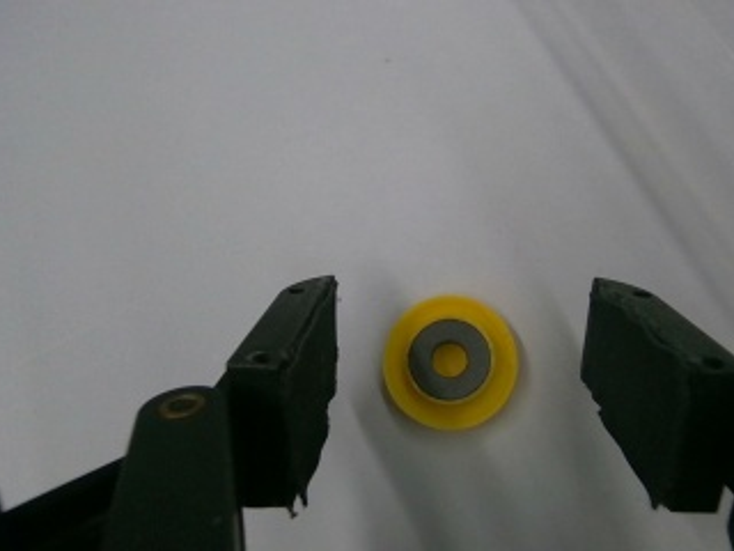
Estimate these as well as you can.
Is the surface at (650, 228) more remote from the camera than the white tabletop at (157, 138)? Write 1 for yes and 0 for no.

0

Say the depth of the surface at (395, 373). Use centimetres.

11.2 centimetres

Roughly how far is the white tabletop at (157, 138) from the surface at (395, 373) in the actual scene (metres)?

0.101 metres

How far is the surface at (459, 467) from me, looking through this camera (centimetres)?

10.7 centimetres

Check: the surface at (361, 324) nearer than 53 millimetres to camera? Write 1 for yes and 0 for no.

0

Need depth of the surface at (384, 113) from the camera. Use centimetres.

14.1 centimetres

